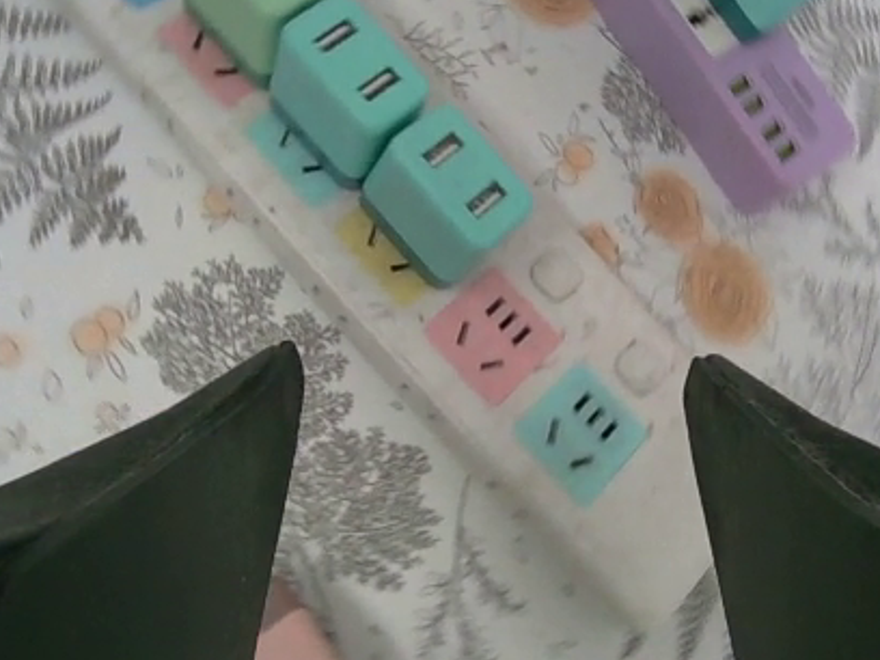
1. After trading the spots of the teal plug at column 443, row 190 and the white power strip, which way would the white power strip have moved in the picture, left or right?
Left
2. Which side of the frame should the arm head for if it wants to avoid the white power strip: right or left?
Left
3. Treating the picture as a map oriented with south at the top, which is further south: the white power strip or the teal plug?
The teal plug
